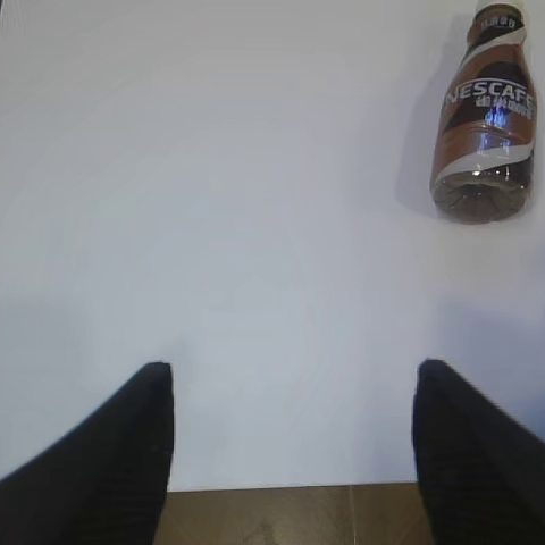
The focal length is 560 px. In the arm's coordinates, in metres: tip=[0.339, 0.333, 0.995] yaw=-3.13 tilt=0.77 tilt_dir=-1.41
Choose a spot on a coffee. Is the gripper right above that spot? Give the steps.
Coffee: at (487, 114)
Going straight down, the gripper lands at: (341, 455)
Error right in the picture ≈ 0.093 m
Error up in the picture ≈ 0.187 m
Picture right, in the arm's axes = (cos(yaw), sin(yaw)) = (cos(-3.13), sin(-3.13)) = (-1.000, -0.012)
Picture up, in the arm's axes = (-sin(yaw), cos(yaw)) = (0.012, -1.000)
Move = error right · picture right + error up · picture up = 0.093 · (-1.000, -0.012) + 0.187 · (0.012, -1.000) = (-0.091, -0.188) m
New position = tip + move = (0.339, 0.333) + (-0.091, -0.188) = (0.248, 0.145) m
Distance to move = √((-0.091)² + (-0.188)²) = 0.209 m
Lined up (within 0.02 m)? 0.209 ≥ 0.02, so no
